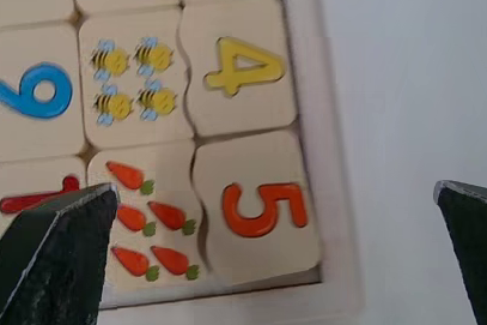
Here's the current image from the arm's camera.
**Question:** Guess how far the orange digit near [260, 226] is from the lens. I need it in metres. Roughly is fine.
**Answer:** 0.12 m.

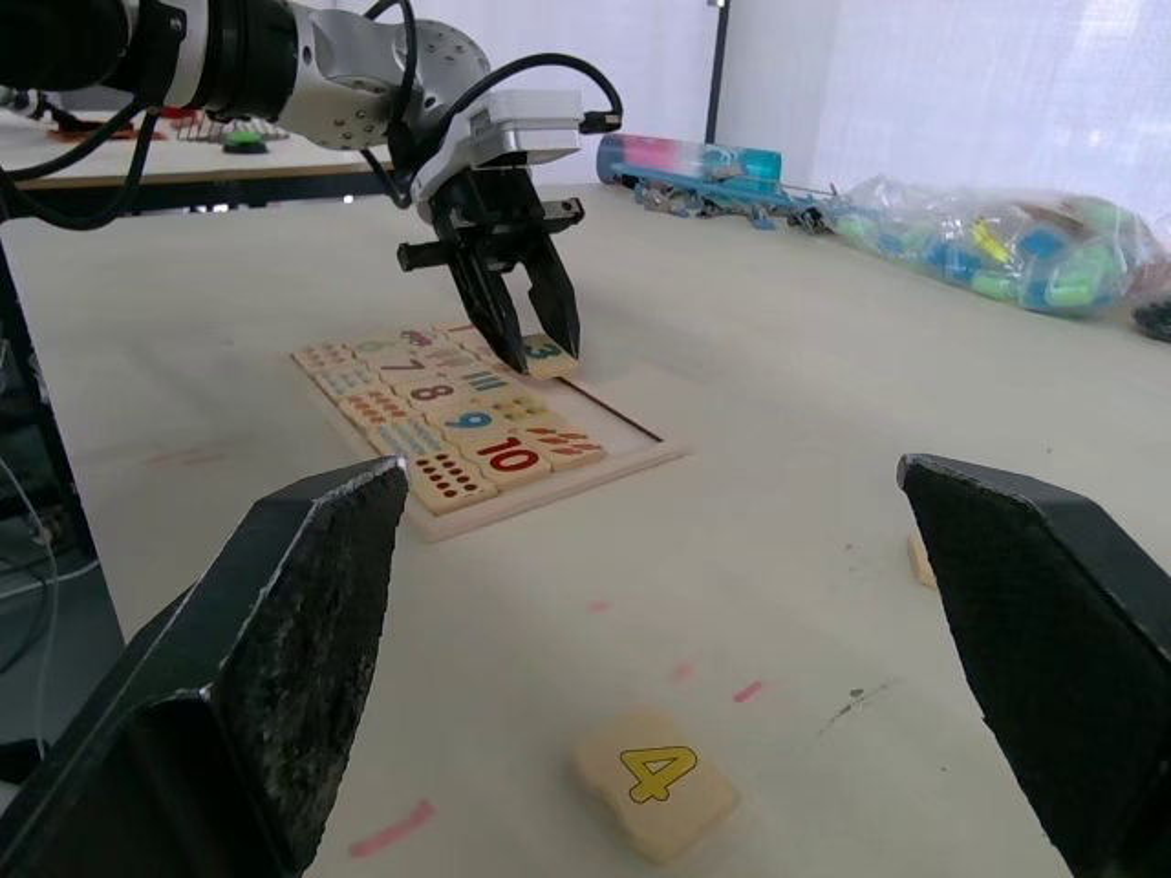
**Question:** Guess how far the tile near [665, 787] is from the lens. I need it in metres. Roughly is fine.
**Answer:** 0.17 m.

